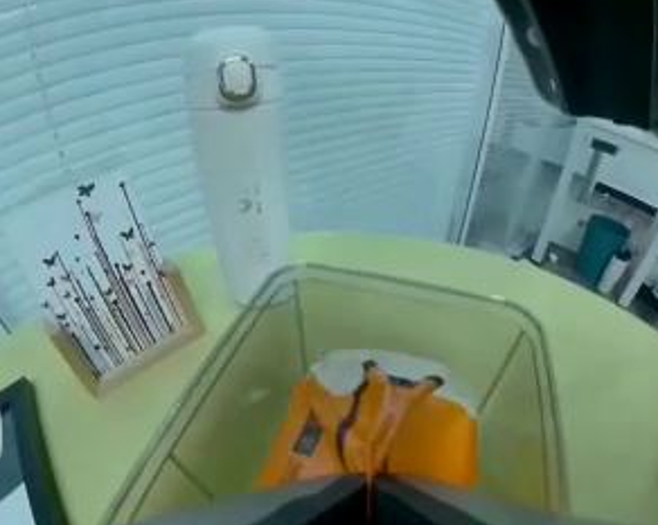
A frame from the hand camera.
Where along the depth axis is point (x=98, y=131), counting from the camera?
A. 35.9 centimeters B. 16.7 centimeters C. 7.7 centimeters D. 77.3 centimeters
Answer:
A
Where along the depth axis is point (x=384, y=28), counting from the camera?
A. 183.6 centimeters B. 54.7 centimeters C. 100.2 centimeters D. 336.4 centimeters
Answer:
B
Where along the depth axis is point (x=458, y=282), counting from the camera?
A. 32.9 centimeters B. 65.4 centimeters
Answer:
A
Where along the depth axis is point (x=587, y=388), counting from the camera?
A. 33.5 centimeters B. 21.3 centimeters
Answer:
B
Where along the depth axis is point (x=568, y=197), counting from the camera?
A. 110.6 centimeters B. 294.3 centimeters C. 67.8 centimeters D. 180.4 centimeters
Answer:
D
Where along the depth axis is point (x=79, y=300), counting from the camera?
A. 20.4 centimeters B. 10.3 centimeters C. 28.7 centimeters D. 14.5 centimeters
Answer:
A
